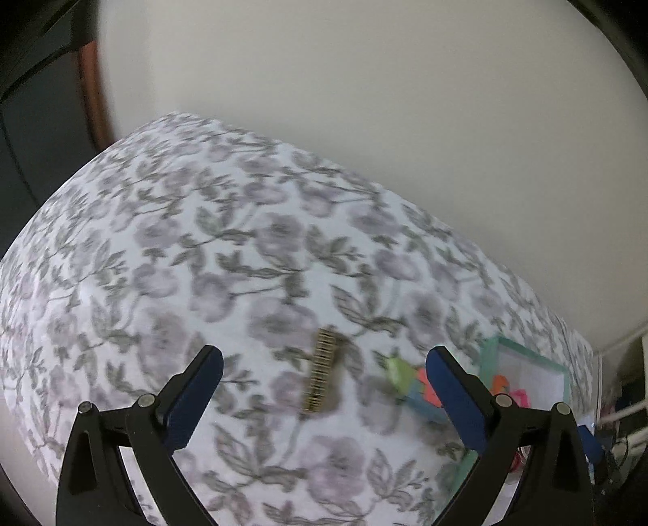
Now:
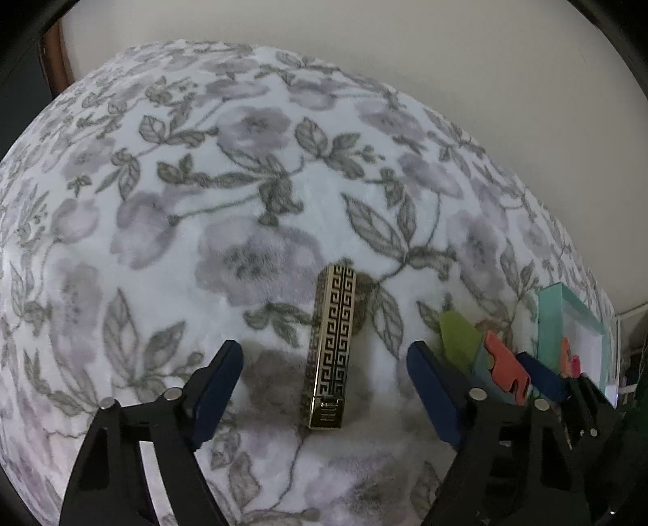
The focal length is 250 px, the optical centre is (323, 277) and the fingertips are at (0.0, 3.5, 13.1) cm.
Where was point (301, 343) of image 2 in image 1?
[303, 369]
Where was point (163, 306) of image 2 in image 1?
[227, 344]
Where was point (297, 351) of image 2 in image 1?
[301, 373]
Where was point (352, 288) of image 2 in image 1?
[333, 341]
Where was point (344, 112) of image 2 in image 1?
[339, 218]
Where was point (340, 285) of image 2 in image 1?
[325, 340]
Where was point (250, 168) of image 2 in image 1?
[277, 265]
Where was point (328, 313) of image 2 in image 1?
[317, 354]
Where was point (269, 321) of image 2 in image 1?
[287, 356]
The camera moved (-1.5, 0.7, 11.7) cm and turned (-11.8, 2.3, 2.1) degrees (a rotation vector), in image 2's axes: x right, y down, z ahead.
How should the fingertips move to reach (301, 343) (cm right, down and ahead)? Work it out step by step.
Same point in image 1: (303, 369)
Lens distortion: too large to triangulate
Depth ≈ 12.8 cm
Right of the camera = (x - centre x) × depth / focal length = (301 - 323) × 12.8 / 250 = -1.1 cm
Down from the camera = (y - centre y) × depth / focal length = (343 - 277) × 12.8 / 250 = 3.4 cm
From the fingertips = (right, down, depth) - fingertips = (-1.1, 3.4, 12.8) - (0.0, 3.5, 13.1) = (-1.1, -0.1, -0.3) cm
Between the fingers? yes
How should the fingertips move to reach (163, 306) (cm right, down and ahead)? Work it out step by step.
Same point in image 1: (227, 344)
Lens distortion: too large to triangulate
Depth ≈ 11.6 cm
Right of the camera ≈ -8.7 cm
Down from the camera ≈ 1.5 cm
From the fingertips = (right, down, depth) - fingertips = (-8.7, 1.5, 11.6) - (0.0, 3.5, 13.1) = (-8.7, -2.0, -1.5) cm
Between the fingers? no
